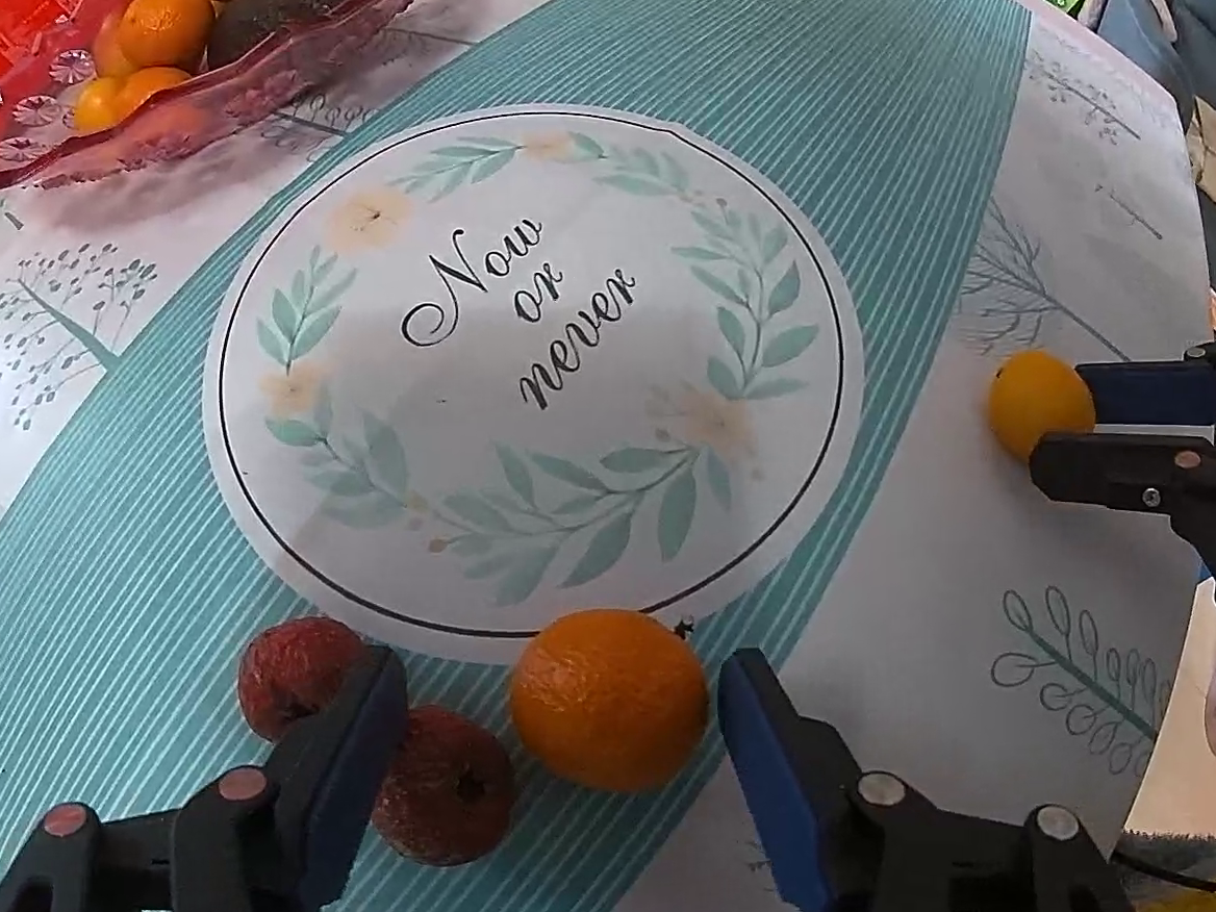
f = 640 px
* **the small orange fruit seen at (606, 688)_width:** 3.7cm
* **farthest of the small orange fruit seen at (606, 688) and the round orange citrus seen at (167, 26):** The round orange citrus
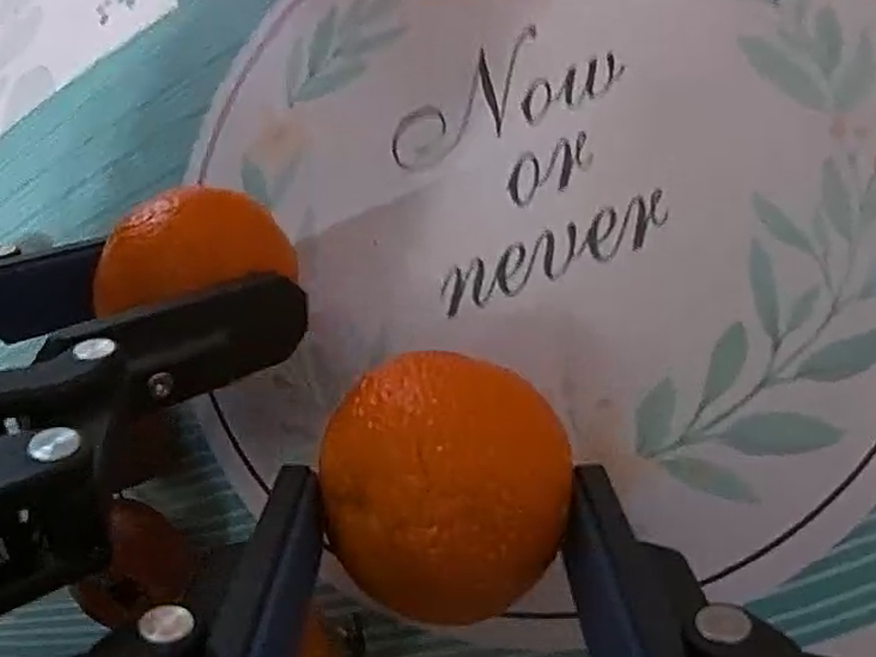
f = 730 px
* **farthest of the round orange citrus seen at (188, 239) and the small orange fruit seen at (440, 455):** The round orange citrus
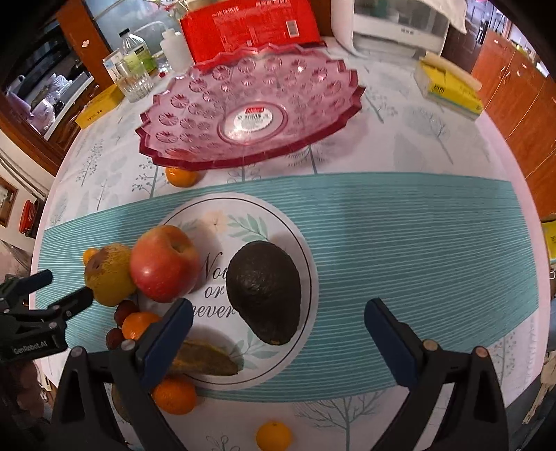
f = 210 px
* **farthest of the white plate and the dark avocado seen at (263, 285):** The white plate
